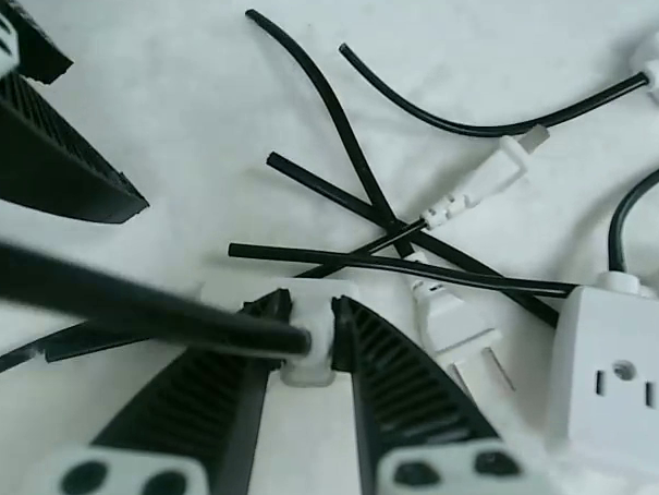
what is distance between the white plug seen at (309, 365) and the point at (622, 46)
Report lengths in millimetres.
Estimated: 194 millimetres.

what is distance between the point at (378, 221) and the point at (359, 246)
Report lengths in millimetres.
Estimated: 11 millimetres.

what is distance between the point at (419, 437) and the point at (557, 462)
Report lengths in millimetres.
Estimated: 89 millimetres.

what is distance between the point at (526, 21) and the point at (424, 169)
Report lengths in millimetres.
Estimated: 89 millimetres.

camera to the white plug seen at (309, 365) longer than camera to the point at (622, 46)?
nope

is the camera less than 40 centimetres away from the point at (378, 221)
yep

